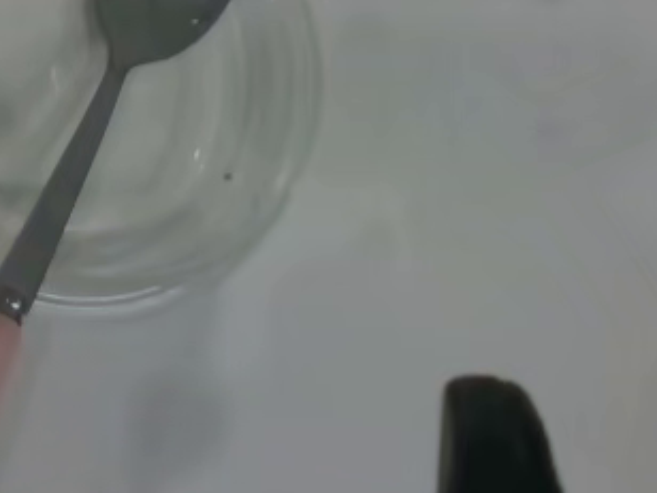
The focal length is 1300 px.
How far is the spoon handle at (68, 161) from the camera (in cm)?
23.7
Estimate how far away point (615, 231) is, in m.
0.309
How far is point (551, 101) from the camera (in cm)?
29.8
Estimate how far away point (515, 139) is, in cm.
29.3
